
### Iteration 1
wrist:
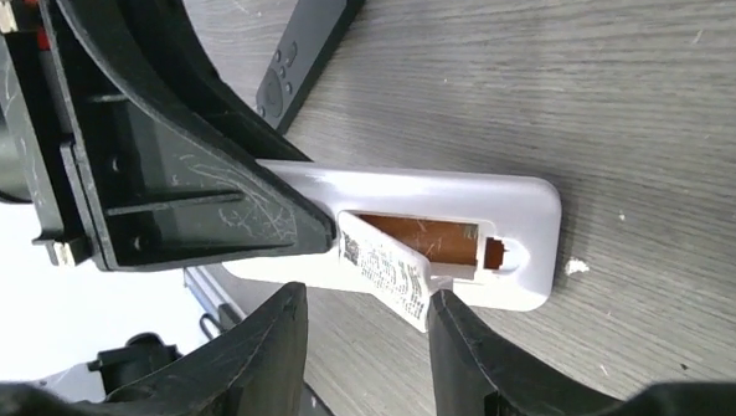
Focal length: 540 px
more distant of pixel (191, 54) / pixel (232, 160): pixel (191, 54)
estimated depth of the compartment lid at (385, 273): 17 cm
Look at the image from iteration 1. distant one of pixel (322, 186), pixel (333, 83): pixel (333, 83)

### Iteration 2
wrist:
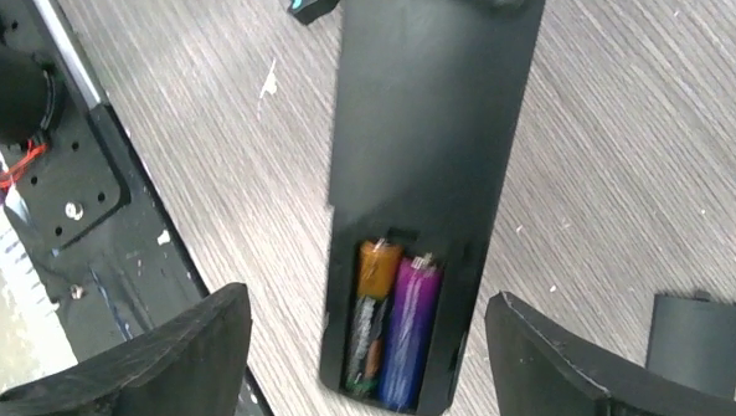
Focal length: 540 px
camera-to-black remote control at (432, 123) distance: 11 cm

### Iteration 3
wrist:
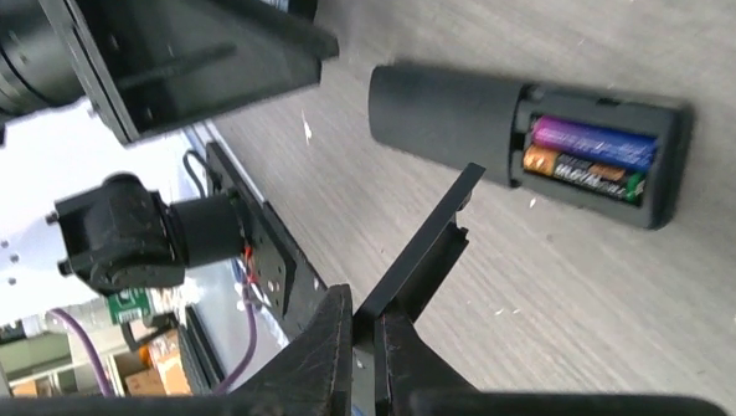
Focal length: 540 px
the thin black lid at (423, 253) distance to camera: 13 cm
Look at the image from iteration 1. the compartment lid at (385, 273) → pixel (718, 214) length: 10 cm
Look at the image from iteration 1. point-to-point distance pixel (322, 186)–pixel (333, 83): 14 cm
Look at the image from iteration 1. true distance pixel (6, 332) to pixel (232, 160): 69 cm
